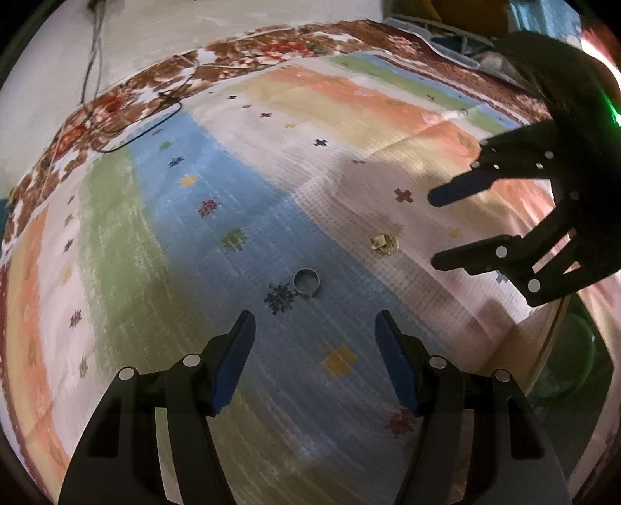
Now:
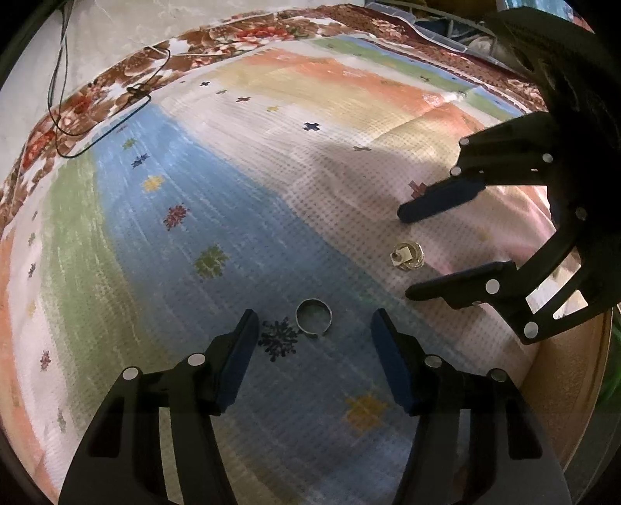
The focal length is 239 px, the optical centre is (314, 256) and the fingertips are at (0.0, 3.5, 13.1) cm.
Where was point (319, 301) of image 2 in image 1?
[311, 270]
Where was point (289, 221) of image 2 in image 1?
[295, 214]
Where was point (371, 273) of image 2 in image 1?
[354, 254]
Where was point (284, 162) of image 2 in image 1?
[295, 171]
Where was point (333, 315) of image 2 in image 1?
[321, 282]
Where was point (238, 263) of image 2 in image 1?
[255, 242]
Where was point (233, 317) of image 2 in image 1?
[247, 280]
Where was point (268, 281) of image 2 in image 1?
[276, 256]
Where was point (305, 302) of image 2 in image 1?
[301, 271]
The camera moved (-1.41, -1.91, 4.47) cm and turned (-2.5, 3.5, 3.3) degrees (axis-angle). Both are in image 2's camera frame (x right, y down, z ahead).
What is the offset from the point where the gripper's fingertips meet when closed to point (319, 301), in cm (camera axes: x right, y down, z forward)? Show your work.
Match in image 1: (311, 270)
Lens distortion: small
Corrected for the turn = (311, 270) rotated by (2.5, -3.5, -3.3) degrees = (297, 260)
Parallax in y = 260 - 301 = -41 px
Pixels from centre = 260 - 256 = 4 px
Depth = (focal length · move down - pixels from centre · move ahead) / parallax = (239 · (-1.91) - 4 · 4.47) / (-41) = (-456.49 - 17.88) / (-41) = -474.37 / (-41) = 11.6 cm
Right of the camera = (x - centre x) · depth / focal length = (319 - 314) · 11.6 / 239 = 0.2 cm
Down from the camera = (y - centre y) · depth / focal length = (301 - 256) · 11.6 / 239 = 2.2 cm
Offset = (right, down, depth) - fingertips = (0.2, 2.2, 11.6) - (0.0, 3.5, 13.1) = (0.2, -1.3, -1.5) cm
Between the fingers? maybe
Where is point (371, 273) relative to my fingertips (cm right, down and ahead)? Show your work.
Match in image 1: (354, 254)
Lens distortion: small
Corrected for the turn = (354, 254) rotated by (2.5, -3.5, -3.3) degrees = (339, 242)
Parallax in x = 339 - 371 = -32 px
Pixels from centre = 339 - 314 = 25 px
Depth = (focal length · move right - pixels from centre · move ahead) / parallax = (239 · (-1.41) - 25 · 4.47) / (-32) = (-336.99 - 111.75) / (-32) = -448.74 / (-32) = 14.0 cm
Right of the camera = (x - centre x) · depth / focal length = (371 - 314) · 14.0 / 239 = 3.3 cm
Down from the camera = (y - centre y) · depth / focal length = (273 - 256) · 14.0 / 239 = 1.0 cm
Offset = (right, down, depth) - fingertips = (3.3, 1.0, 14.0) - (0.0, 3.5, 13.1) = (3.3, -2.5, 0.9) cm
Between the fingers? no
